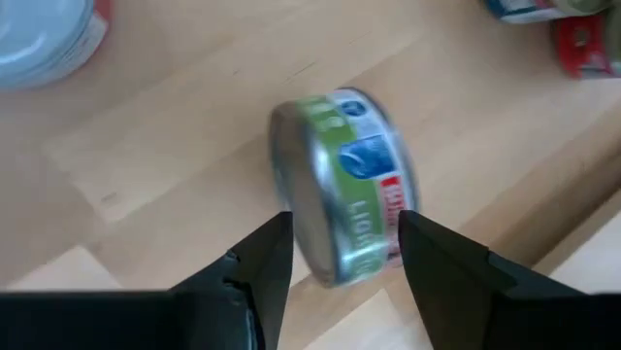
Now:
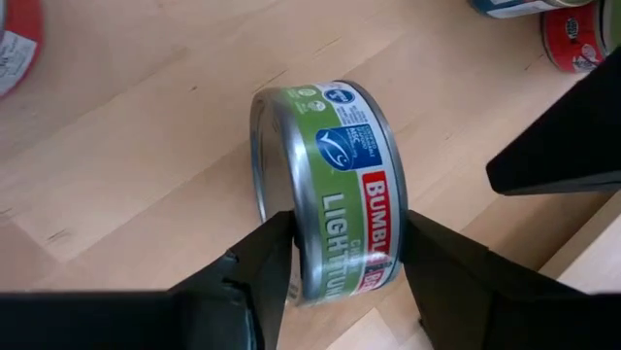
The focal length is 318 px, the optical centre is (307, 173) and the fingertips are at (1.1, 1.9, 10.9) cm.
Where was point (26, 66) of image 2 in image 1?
[97, 45]
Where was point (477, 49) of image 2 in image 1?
[490, 50]
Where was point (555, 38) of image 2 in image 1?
[565, 44]
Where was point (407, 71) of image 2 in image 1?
[421, 70]
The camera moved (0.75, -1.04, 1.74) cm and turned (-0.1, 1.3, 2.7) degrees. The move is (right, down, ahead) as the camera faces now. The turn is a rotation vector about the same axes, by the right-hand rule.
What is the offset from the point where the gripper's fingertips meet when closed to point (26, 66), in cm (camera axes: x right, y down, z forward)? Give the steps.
Match in image 1: (97, 45)
Lens distortion: small
Without the rotation = (97, 45) rotated by (0.1, -1.3, -2.7) degrees = (80, 53)
Disparity in x = 80 - 26 = 54 px
Pixels from centre = 80 - 307 = -227 px
Depth = (focal length · move right - pixels from centre · move ahead) / disparity = (318 · 0.75 - (-227) · 1.74) / 54 = (238.5 - (-394.98)) / 54 = 633.48 / 54 = 11.7 cm
Right of the camera ≈ -10.5 cm
Down from the camera ≈ -4.0 cm
From the fingertips = (right, down, depth) - fingertips = (-10.5, -4.0, 11.7) - (1.1, 1.9, 10.9) = (-11.6, -5.9, 0.8) cm
Between the fingers? no
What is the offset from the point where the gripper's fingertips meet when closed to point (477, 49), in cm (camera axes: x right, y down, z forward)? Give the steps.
Match in image 1: (490, 50)
Lens distortion: small
Without the rotation = (490, 50) rotated by (0.1, -1.3, -2.7) degrees = (475, 43)
Disparity in y = 43 - 49 = -6 px, too small to triangulate
Estimated depth ≈ 20.1 cm
Right of the camera ≈ 10.9 cm
Down from the camera ≈ -8.0 cm
From the fingertips = (right, down, depth) - fingertips = (10.9, -8.0, 20.1) - (1.1, 1.9, 10.9) = (9.8, -9.9, 9.2) cm
Between the fingers? no
